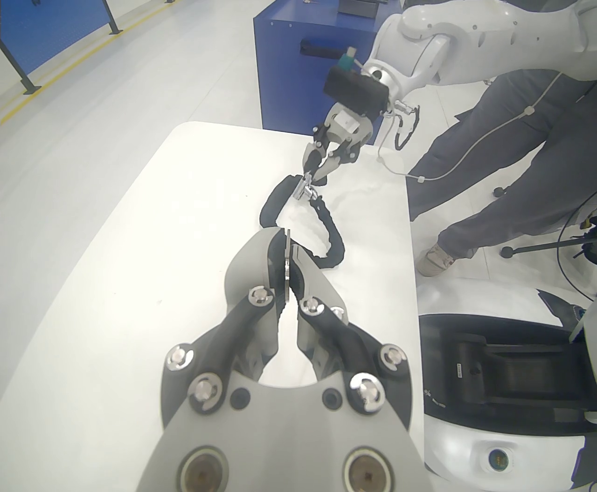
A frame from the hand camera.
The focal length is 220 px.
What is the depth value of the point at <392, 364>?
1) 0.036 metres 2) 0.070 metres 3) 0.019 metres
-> 2) 0.070 metres
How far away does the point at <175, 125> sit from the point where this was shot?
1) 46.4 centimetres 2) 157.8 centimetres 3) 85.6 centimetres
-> 2) 157.8 centimetres
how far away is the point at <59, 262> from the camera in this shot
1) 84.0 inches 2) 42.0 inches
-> 2) 42.0 inches
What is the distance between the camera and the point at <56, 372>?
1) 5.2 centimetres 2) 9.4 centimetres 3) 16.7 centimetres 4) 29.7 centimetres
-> 4) 29.7 centimetres
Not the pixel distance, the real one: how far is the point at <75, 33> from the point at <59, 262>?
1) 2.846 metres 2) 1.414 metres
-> 1) 2.846 metres
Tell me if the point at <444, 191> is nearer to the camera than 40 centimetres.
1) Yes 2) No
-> 2) No
